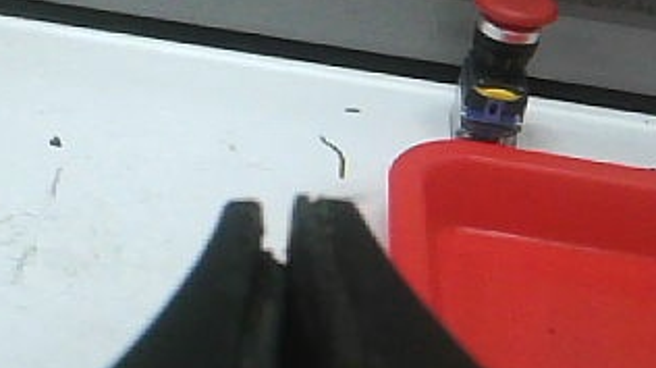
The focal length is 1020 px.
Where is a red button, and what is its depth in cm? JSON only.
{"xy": [511, 5], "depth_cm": 46.5}
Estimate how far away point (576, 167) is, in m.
0.429
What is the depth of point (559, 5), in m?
0.529
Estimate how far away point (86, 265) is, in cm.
38.1
